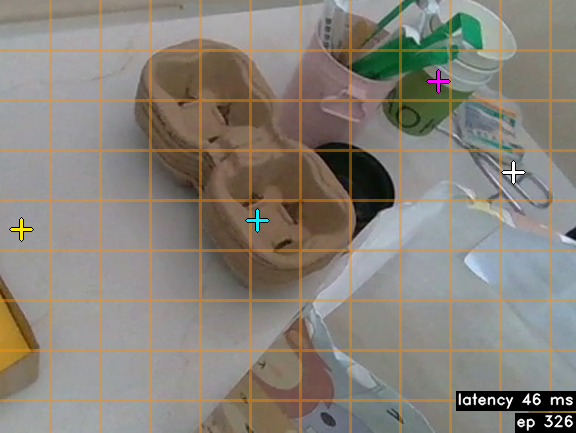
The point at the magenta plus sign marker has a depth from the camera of 58 centimetres.
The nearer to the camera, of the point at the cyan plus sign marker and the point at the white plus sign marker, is the point at the cyan plus sign marker.
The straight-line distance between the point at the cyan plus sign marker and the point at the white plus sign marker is 38 centimetres.
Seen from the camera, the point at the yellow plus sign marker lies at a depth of 43 centimetres.
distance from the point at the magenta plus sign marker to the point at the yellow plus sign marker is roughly 41 centimetres
